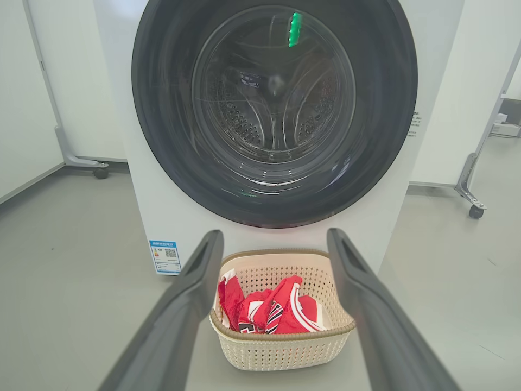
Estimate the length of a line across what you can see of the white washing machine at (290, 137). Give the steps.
Actual size ≈ 60.3 cm
Edges: (123, 137), (421, 137)
Size in pixels = 421 - 123 = 298 px
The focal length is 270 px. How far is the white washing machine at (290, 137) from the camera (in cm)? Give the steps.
Distance from the camera = focal length * actual size / size in pixels = 270 * 60.3 / 298 = 54.6 cm
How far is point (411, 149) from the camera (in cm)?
52.5
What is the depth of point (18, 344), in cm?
48.6
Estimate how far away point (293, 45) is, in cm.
47.6
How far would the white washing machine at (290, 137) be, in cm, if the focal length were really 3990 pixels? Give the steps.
Distance from the camera = focal length * actual size / size in pixels = 3990 * 60.3 / 298 = 807.4 cm
